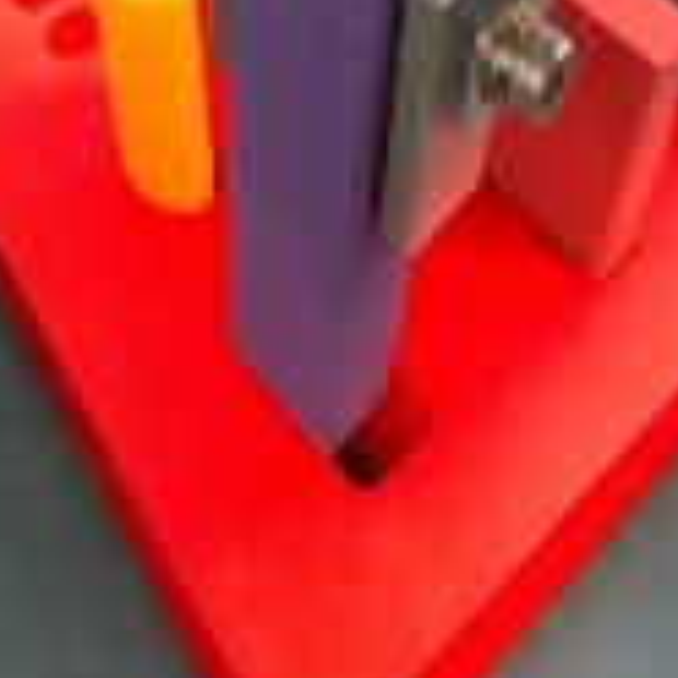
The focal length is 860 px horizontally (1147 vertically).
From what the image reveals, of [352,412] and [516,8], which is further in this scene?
[352,412]

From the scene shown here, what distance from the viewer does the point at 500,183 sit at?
0.742 feet

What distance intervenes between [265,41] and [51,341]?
100mm

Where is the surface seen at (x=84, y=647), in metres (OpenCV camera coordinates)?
(-0.066, 0.060, 0.221)

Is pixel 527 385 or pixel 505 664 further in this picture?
pixel 505 664

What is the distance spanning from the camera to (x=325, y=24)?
0.397 feet

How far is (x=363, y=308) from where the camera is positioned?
155mm

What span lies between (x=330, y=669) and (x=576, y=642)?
0.275ft

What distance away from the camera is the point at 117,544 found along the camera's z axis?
23.5cm

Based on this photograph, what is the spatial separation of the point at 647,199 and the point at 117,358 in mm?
129

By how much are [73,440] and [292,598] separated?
101 millimetres

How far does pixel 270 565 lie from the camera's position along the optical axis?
18.0cm

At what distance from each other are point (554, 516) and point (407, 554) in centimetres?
3.2

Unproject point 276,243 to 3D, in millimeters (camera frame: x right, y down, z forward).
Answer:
(-12, -13, 157)

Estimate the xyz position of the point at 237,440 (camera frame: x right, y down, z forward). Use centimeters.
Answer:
(-2.3, 1.7, 19.3)

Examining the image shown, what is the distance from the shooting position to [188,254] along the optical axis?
0.710 feet

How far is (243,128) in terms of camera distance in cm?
14.8

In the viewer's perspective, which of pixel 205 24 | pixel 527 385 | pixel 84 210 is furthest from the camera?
pixel 205 24

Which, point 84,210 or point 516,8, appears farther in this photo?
point 84,210

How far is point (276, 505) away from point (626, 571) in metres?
0.104

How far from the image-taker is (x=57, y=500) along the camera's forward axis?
240 millimetres

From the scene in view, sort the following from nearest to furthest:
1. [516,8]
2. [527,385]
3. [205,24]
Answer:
1. [516,8]
2. [527,385]
3. [205,24]

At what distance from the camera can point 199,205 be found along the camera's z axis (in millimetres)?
223
